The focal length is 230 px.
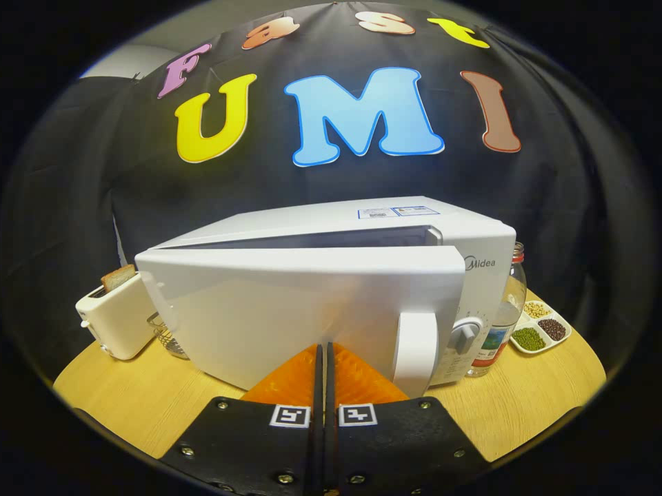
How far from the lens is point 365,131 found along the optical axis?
445 mm

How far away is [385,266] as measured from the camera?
0.366 feet

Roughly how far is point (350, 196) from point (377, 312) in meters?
0.42

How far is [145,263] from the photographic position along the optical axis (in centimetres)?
18.0

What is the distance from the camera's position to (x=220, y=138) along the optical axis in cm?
49.7

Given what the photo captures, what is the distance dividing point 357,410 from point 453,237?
13.7 centimetres

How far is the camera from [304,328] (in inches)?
5.48

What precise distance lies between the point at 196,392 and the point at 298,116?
0.68 metres

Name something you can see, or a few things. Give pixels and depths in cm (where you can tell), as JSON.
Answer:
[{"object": "clear bottle", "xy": [505, 310]}, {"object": "divided dish", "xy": [540, 327]}, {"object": "round wooden table", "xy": [156, 399]}, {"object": "control knob", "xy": [463, 335], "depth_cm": 16.6}, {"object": "door handle", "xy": [415, 353]}, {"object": "wire basket", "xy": [167, 337]}]

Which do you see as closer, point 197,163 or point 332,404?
point 332,404

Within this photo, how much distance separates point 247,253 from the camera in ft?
0.47

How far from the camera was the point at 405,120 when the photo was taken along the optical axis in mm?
416

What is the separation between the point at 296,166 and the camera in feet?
1.65

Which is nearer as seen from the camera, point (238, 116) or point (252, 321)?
point (252, 321)

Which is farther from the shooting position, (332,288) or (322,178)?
(322,178)

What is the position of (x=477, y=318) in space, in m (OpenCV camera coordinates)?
(0.135, 0.072, 0.165)

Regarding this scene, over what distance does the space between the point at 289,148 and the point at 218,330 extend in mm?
479

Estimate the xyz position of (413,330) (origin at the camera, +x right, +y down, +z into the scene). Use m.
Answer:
(0.043, 0.049, 0.105)
